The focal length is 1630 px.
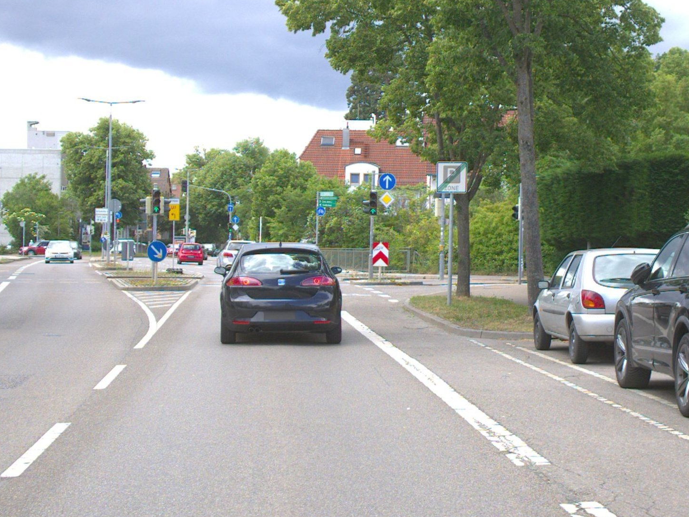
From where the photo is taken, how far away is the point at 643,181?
33062mm

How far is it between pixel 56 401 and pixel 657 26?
14.0m

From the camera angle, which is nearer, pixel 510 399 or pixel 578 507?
pixel 578 507

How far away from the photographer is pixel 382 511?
9.24 metres

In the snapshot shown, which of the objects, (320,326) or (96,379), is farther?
(320,326)

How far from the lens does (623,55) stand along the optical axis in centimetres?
2720

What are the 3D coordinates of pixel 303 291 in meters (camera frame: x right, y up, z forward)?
(-0.55, -0.44, 22.17)

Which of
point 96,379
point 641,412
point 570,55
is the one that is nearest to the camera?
point 641,412

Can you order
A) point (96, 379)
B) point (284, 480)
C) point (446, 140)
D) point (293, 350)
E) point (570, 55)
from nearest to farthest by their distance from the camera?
point (284, 480)
point (96, 379)
point (293, 350)
point (570, 55)
point (446, 140)

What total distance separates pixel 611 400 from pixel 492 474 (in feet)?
16.6

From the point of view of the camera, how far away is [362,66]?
105ft

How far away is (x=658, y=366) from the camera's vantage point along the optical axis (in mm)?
15021

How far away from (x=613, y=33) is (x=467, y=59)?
8.63 feet

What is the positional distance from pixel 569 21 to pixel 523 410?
481 inches

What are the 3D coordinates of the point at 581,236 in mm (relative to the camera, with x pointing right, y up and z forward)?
(5494, 504, 37833)

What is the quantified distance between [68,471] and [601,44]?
17.3 m

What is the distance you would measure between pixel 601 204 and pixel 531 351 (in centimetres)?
1445

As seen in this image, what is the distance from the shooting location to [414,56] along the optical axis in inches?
1336

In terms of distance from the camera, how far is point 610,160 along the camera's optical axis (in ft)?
108

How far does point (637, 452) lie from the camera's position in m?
11.8

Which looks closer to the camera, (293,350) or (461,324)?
(293,350)

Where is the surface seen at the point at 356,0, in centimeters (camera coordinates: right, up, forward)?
(23, 497, 3173)

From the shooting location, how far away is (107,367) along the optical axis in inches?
753
